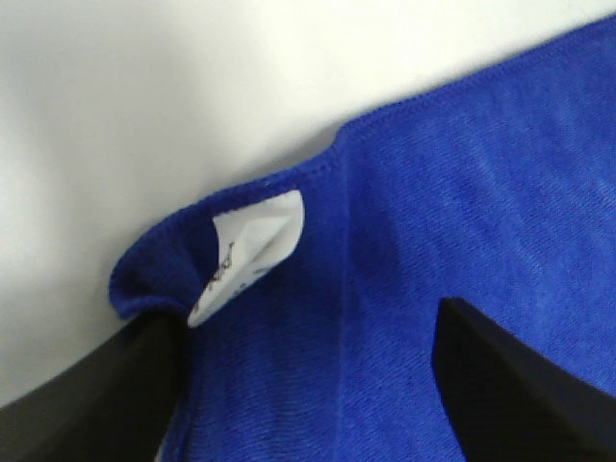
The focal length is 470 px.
Input: Estimate how far from the lens the surface at (21,134) is.
A) 7.9 in B) 2.4 in C) 1.4 in D) 4.4 in
Output: D
Input: Estimate how far from the lens the surface at (506,127) is.
A) 6.1 in B) 4.1 in
Output: A
Input: Estimate how far from the lens the surface at (274,188) is.
A) 3.2 in B) 4.9 in
Output: B
Input: Estimate how far from the lens the surface at (282,347) is.
A) 14.0 in B) 8.3 in C) 23.5 in D) 4.9 in
Output: D
Input: Estimate how far from the lens the surface at (306,168) is.
A) 19.6 in B) 12.4 in C) 7.9 in D) 5.0 in
Output: D
Input: Estimate how far from the lens the surface at (32,378) is.
A) 15.4 in B) 4.5 in C) 8.3 in
Output: B
Input: In this picture, how far from the camera is the surface at (426,438)?
A) 5.8 in B) 1.9 in C) 10.0 in D) 3.3 in
Output: A
Input: Please determine how far apart the surface at (506,127) and the surface at (426,438) are.
A) 1.2 in B) 4.0 in C) 2.2 in D) 0.6 in
Output: B
